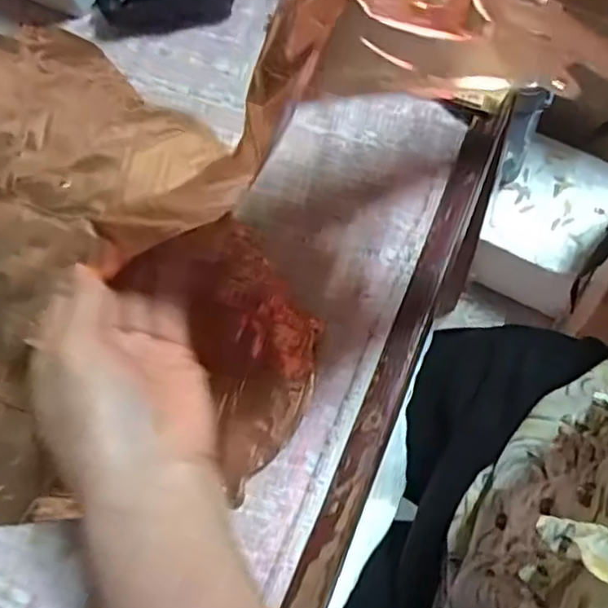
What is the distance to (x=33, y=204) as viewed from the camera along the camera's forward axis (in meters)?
0.477

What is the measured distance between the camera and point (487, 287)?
3.740 ft

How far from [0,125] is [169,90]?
5.17 inches

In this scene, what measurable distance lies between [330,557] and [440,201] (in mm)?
231

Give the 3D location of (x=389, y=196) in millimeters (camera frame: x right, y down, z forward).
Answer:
(59, -75, 436)

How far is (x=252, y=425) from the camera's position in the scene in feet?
1.305

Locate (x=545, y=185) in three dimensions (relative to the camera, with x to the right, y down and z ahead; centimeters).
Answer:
(39.6, -19.4, 101.2)

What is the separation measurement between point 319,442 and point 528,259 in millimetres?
726

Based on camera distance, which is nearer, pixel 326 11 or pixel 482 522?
pixel 326 11

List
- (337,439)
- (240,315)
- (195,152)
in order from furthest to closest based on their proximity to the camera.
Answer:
1. (195,152)
2. (240,315)
3. (337,439)

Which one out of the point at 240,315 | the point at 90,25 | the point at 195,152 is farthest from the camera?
the point at 90,25

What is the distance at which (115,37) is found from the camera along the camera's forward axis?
1.701ft

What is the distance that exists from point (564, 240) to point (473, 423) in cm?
60.7

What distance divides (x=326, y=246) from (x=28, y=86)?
27.4 cm

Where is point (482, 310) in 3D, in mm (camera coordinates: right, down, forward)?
(325, 11, 1138)

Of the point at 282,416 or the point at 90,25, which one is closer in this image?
the point at 282,416

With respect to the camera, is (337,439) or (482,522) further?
(482,522)

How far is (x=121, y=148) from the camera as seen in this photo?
1.591ft

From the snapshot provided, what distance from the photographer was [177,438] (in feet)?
0.954

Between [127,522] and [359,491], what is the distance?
146 mm

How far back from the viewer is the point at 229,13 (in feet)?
1.701

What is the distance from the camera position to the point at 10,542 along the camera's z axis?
39.6cm

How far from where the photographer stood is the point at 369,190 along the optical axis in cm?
43.8
